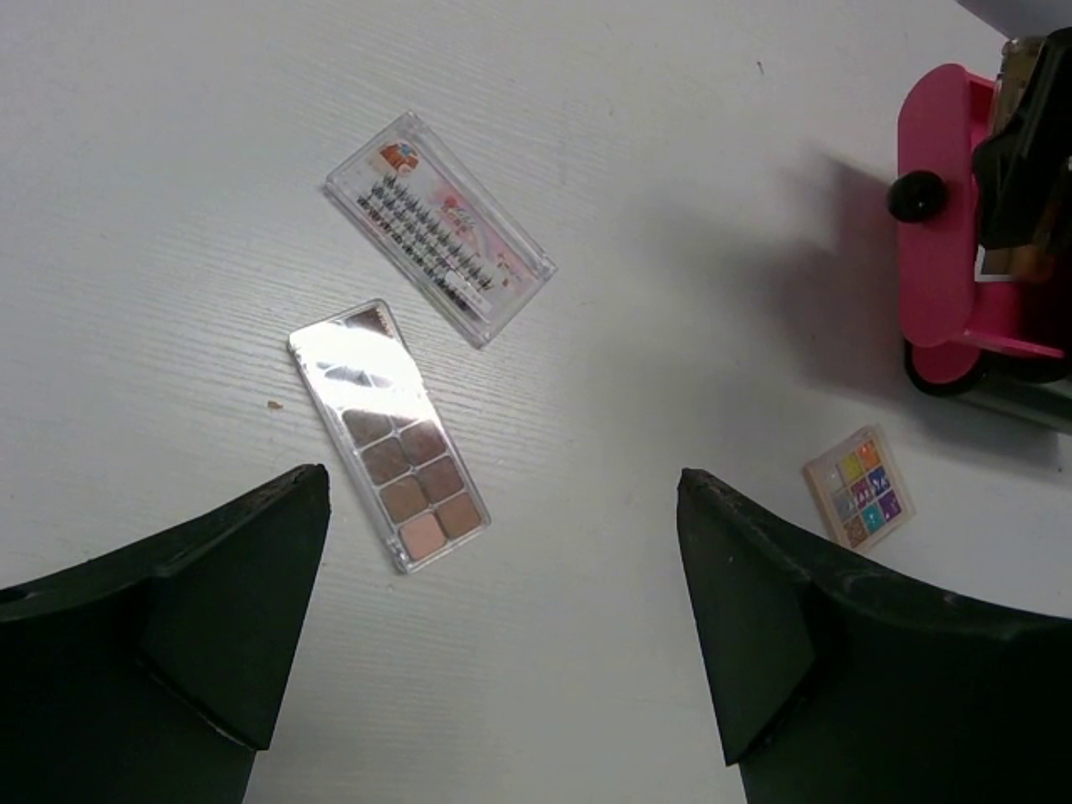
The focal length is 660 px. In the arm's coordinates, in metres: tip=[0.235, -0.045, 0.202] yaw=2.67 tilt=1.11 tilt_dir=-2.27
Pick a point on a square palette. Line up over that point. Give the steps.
Square palette: at (855, 481)
Spot straight below the gripper: (351, 505)
Offset right in the image ≈ 0.333 m
Offset up in the image ≈ 0.022 m
Image right, in the arm's axes = (cos(yaw), sin(yaw)) = (cos(2.67), sin(2.67)) = (-0.891, 0.454)
Image up, in the arm's axes = (-sin(yaw), cos(yaw)) = (-0.454, -0.891)
Move = offset right × image right + offset up × image up = 0.333 × (-0.891, 0.454) + 0.022 × (-0.454, -0.891) = (-0.307, 0.132) m
Goal = tip + move = (0.235, -0.045) + (-0.307, 0.132) = (-0.072, 0.087) m
Length of the move = √((-0.307)² + 0.132²) = 0.334 m
Already lined up (within 0.02 m)? 0.334 ≥ 0.02, so no
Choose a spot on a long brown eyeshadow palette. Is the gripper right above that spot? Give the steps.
Long brown eyeshadow palette: at (355, 364)
Spot straight below the gripper: (351, 505)
Offset right in the image ≈ -0.002 m
Offset up in the image ≈ 0.070 m
Image right, in the arm's axes = (cos(yaw), sin(yaw)) = (cos(2.67), sin(2.67)) = (-0.891, 0.454)
Image up, in the arm's axes = (-sin(yaw), cos(yaw)) = (-0.454, -0.891)
Move = offset right × image right + offset up × image up = -0.002 × (-0.891, 0.454) + 0.070 × (-0.454, -0.891) = (-0.030, -0.063) m
Goal = tip + move = (0.235, -0.045) + (-0.030, -0.063) = (0.205, -0.108) m
Length of the move = √((-0.030)² + (-0.063)²) = 0.070 m
Lined up (within 0.02 m)? 0.070 ≥ 0.02, so no
